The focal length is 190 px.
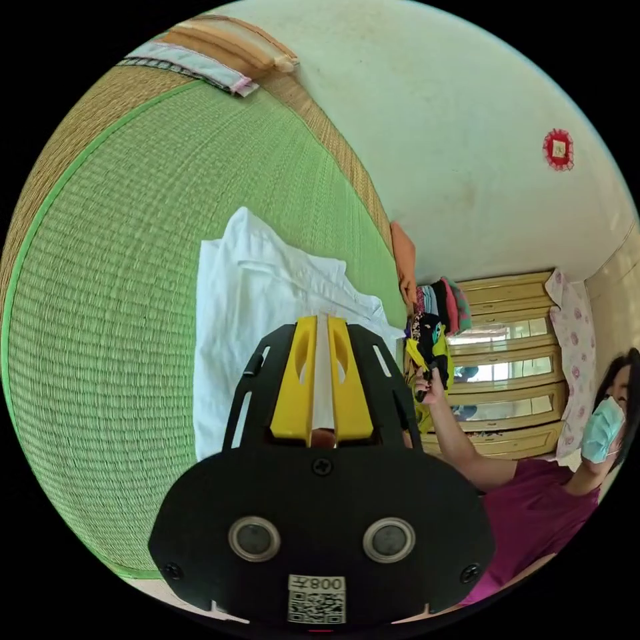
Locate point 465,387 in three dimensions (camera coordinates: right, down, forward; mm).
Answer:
(1308, 560, 1361)

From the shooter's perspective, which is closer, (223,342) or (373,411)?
(373,411)

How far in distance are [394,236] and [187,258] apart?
98.9 centimetres

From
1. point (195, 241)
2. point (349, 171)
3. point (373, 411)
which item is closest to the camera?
point (373, 411)

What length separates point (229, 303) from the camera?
0.136 metres

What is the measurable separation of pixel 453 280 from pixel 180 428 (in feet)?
6.691

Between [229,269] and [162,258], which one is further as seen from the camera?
[229,269]

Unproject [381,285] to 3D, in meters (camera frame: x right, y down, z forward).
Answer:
(0.188, -0.129, 0.574)

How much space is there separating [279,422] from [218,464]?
2.7 centimetres

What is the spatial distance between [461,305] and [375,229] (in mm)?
1011

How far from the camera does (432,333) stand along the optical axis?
89.7 centimetres

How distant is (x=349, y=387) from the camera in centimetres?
7.7

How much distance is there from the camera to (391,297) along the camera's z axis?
68.3 cm

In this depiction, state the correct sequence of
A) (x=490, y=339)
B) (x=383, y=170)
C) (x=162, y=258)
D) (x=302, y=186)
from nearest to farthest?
1. (x=162, y=258)
2. (x=302, y=186)
3. (x=383, y=170)
4. (x=490, y=339)

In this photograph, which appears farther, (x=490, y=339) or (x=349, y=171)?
(x=490, y=339)

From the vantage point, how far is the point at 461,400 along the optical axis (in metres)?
1.359

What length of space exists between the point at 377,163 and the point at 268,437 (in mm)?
912

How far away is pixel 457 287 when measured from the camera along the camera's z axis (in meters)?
1.186

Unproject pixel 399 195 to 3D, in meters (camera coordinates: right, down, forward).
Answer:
(0.372, -0.631, 0.737)

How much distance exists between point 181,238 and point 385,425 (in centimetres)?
17.9

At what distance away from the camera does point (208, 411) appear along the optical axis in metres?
0.112

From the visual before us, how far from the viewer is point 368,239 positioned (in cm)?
52.3

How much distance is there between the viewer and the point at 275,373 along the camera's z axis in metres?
0.083
